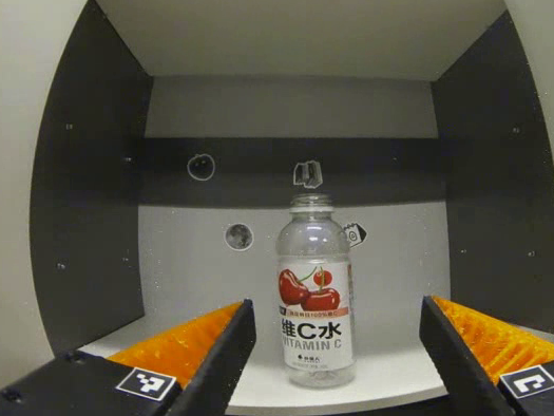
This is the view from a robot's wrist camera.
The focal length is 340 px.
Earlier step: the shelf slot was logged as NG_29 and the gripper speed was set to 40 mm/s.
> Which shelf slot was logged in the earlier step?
The shelf slot was logged as NG_29.
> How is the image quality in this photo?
The picture is somewhat soft and grainy, with fairly dim, even lighting.
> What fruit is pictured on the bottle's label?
Red cherries
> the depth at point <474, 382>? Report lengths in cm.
Depth: 7.9 centimetres.
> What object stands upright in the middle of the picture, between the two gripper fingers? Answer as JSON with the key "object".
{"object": "clear plastic bottle"}
